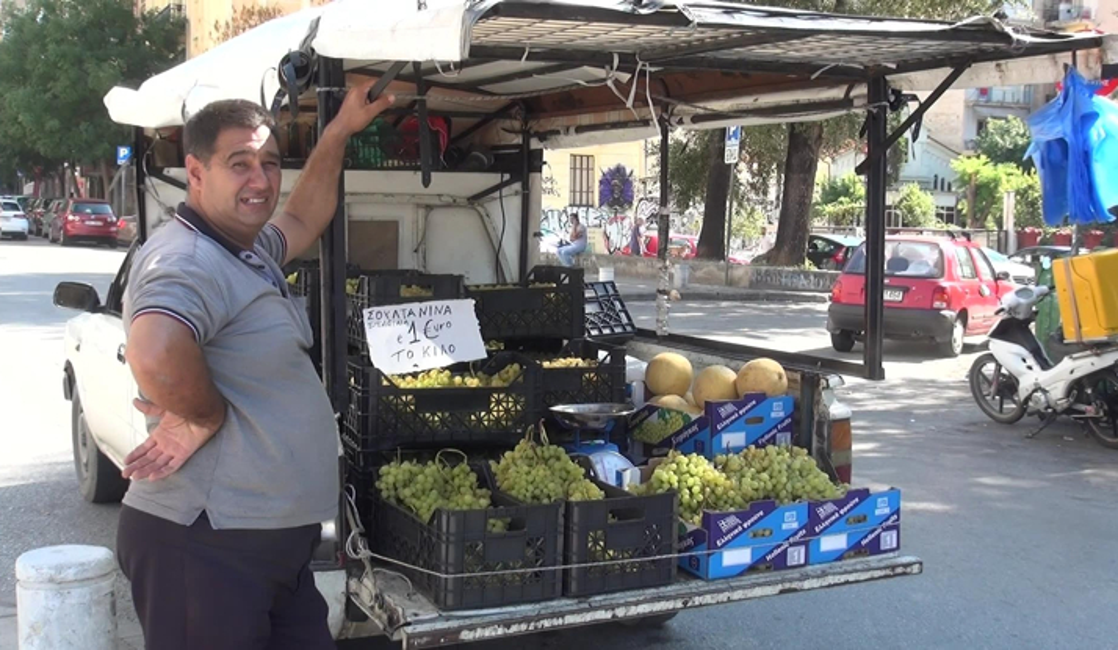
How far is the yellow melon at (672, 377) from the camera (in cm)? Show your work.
Edges: (645, 374), (693, 374)
Physical size ≈ 25.1 cm
Apparent size = 693 − 645 = 48 px
Focal length ≈ 1130 px
Depth = focal length × physical size ÷ apparent size = 1130 × 25.1 ÷ 48 = 590.9 cm
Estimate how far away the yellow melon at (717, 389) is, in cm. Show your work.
Edges: (692, 389), (736, 389)
Physical size ≈ 21.7 cm
Apparent size = 736 − 692 = 44 px
Depth = focal length × physical size ÷ apparent size = 1130 × 21.7 ÷ 44 = 557.3 cm
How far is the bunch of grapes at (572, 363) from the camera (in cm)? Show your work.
Edges: (541, 363), (598, 361)
Physical size ≈ 26.9 cm
Apparent size = √((598 − 541)² + (363 − 361)²) = 57 px
Depth = focal length × physical size ÷ apparent size = 1130 × 26.9 ÷ 57 = 533.3 cm
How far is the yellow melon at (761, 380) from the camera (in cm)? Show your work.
Edges: (735, 379), (788, 379)
Physical size ≈ 24.9 cm
Apparent size = 788 − 735 = 53 px
Depth = focal length × physical size ÷ apparent size = 1130 × 24.9 ÷ 53 = 530.9 cm
